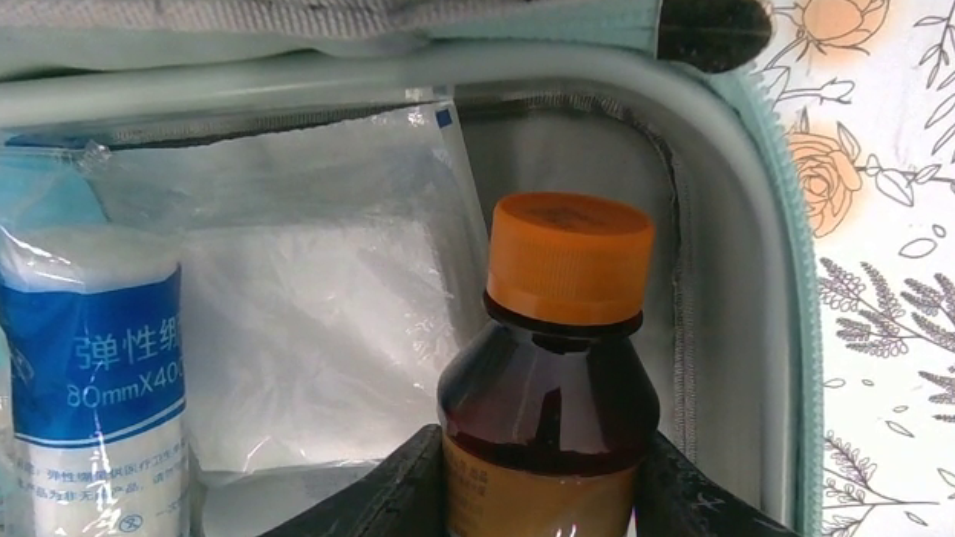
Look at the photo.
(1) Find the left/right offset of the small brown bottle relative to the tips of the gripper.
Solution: Right 0.2 cm
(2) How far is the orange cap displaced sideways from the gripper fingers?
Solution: Right 0.6 cm
